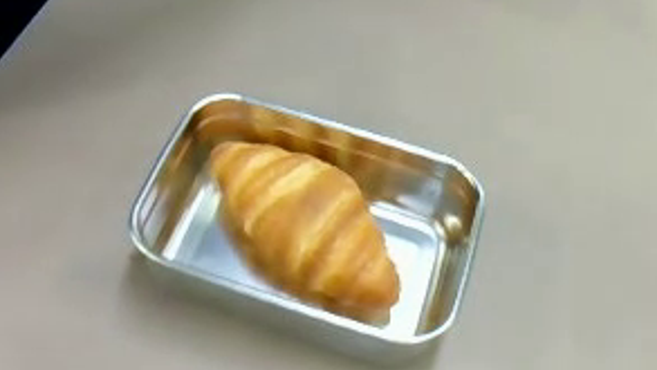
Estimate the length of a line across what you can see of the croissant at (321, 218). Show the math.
True size ~ 7.4 cm
Opposite edges: (250, 254), (362, 198)
Apparent size = sqrt((362 - 250)**2 + (254 - 198)**2) = 125 px
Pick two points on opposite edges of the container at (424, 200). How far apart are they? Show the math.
True size ~ 12.4 cm
Opposite edges: (276, 321), (338, 124)
Apparent size = sqrt((338 - 276)**2 + (321 - 124)**2) = 207 px
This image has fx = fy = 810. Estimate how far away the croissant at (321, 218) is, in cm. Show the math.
Distance = focal length * true size / apparent size = 810 * 7.4 / 125 = 48.0 cm
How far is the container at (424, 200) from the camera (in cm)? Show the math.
Distance = focal length * true size / apparent size = 810 * 12.4 / 207 = 48.5 cm
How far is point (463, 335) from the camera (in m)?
0.479
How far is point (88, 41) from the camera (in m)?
0.582
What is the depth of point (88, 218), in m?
0.497
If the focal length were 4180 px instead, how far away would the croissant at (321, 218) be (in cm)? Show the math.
Distance = focal length * true size / apparent size = 4180 * 7.4 / 125 = 247.5 cm
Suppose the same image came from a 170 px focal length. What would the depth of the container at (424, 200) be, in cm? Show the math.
Distance = focal length * true size / apparent size = 170 * 12.4 / 207 = 10.2 cm
